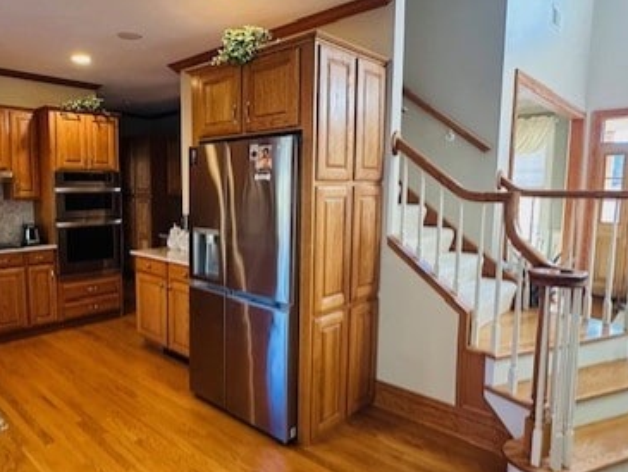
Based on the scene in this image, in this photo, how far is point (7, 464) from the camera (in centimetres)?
226

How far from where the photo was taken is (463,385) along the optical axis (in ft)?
9.90

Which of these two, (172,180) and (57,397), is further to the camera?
(172,180)

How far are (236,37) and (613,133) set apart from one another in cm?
577

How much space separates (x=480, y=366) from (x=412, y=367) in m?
0.45

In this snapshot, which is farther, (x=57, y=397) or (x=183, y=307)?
(x=183, y=307)

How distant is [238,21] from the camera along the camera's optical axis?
336cm

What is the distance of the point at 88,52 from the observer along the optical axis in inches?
150

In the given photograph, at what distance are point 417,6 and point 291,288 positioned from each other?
311 cm

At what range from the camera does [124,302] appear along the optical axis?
540 cm

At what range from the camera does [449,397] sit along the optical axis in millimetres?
3076

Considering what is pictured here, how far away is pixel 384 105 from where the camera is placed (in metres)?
3.18

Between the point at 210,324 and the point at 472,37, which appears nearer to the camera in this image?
the point at 210,324

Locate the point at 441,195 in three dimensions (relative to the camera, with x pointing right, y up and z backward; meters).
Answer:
(0.83, 0.28, -3.31)

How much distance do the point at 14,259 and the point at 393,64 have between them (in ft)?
12.7

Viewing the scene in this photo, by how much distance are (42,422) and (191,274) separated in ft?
4.58

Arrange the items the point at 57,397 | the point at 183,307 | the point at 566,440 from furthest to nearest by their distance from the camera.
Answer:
the point at 183,307 → the point at 57,397 → the point at 566,440

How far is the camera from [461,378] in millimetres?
3024

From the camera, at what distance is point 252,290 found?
9.27 feet

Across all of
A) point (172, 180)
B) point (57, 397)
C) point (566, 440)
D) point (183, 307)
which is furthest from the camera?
point (172, 180)

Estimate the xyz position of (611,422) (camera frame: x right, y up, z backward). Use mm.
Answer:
(1713, -1114, -3078)

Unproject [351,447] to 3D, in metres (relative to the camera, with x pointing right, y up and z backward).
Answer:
(0.19, -1.30, -2.86)

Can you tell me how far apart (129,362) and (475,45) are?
404cm
